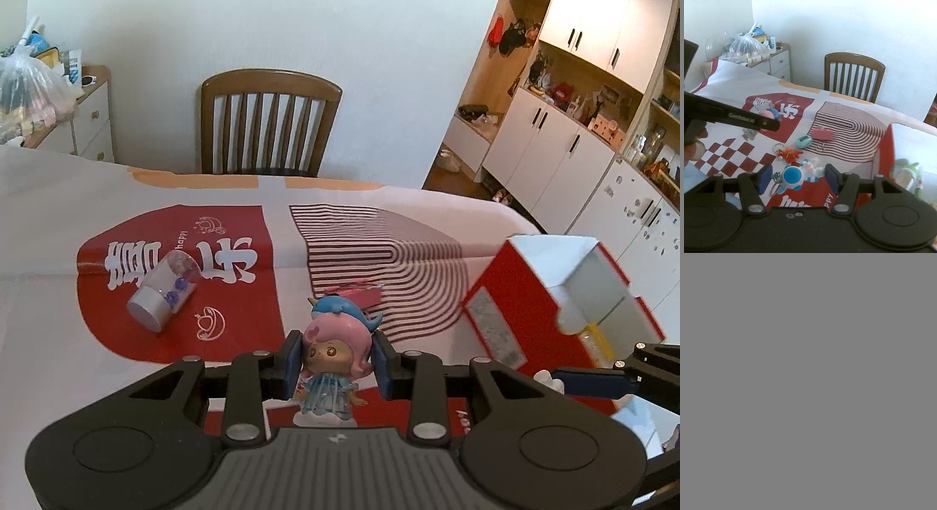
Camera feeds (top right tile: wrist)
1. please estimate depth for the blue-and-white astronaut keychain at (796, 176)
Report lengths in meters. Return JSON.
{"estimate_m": 0.128}
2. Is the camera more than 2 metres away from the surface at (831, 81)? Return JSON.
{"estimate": false}
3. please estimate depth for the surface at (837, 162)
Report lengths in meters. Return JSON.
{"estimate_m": 0.297}
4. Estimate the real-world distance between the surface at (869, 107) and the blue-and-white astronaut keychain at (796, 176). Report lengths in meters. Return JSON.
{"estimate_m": 0.410}
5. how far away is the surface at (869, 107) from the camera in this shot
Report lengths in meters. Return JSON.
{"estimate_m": 0.461}
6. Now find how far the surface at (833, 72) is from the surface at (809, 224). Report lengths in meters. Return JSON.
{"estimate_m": 1.104}
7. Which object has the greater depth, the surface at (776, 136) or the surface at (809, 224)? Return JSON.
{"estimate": "surface at (776, 136)"}
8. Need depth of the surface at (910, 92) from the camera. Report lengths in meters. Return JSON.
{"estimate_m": 0.929}
